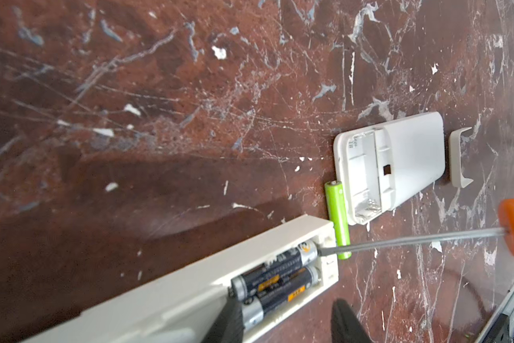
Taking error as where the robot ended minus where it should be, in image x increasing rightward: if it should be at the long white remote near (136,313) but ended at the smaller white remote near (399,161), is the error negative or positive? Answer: positive
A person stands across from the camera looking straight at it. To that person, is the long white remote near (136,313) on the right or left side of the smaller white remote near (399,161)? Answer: right
